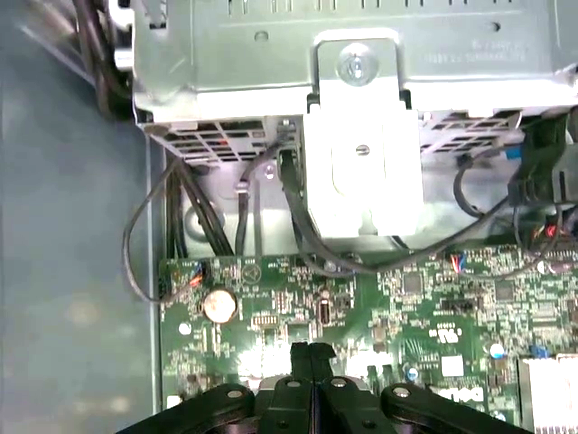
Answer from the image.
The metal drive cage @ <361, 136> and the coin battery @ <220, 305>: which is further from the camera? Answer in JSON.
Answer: {"result": "coin battery"}
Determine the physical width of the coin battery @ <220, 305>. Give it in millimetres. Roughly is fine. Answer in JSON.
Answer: {"result_mm": 21}
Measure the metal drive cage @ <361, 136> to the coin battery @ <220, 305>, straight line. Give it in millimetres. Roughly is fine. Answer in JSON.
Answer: {"result_mm": 135}
